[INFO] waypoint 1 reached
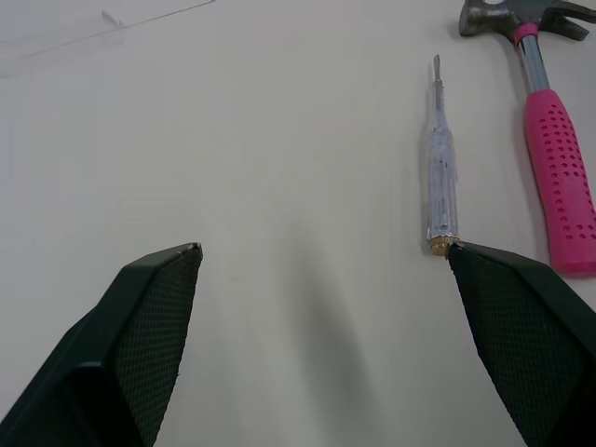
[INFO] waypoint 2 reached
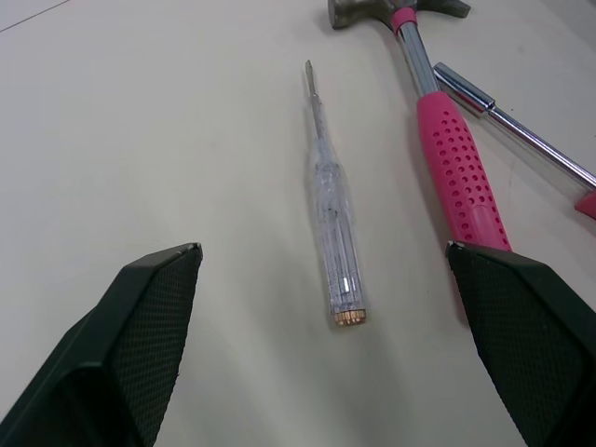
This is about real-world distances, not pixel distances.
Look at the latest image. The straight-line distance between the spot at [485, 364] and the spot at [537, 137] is 12.1 centimeters.
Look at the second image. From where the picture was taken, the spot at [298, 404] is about 13.1 centimeters away.
